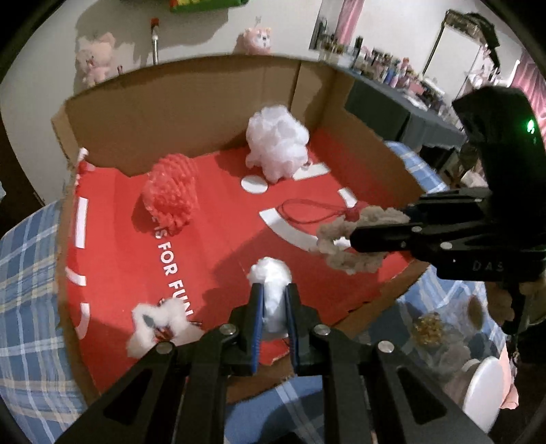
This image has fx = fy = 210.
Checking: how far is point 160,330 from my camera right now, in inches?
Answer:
Around 5.3 inches.
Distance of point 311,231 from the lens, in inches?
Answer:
8.7 inches.
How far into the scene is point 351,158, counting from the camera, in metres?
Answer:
Point 351,158 sits about 0.277 metres away.
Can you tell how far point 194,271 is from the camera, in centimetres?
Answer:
Close to 17.6 centimetres.
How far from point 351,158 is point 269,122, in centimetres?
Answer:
Looks like 14.2 centimetres.
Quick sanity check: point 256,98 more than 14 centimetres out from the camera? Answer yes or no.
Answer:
yes
